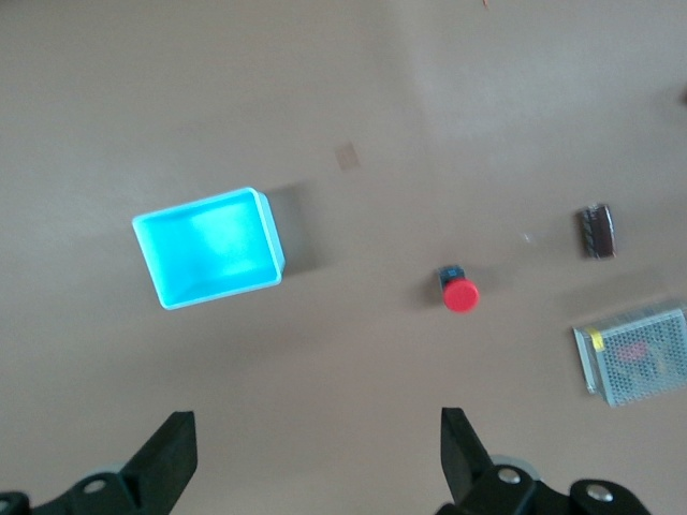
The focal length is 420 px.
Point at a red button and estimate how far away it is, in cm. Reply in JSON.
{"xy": [462, 294], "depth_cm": 46.0}
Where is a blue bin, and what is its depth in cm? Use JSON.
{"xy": [213, 247], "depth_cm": 53.4}
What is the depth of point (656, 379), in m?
0.511
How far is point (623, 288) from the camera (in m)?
0.526
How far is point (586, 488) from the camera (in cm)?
9.8
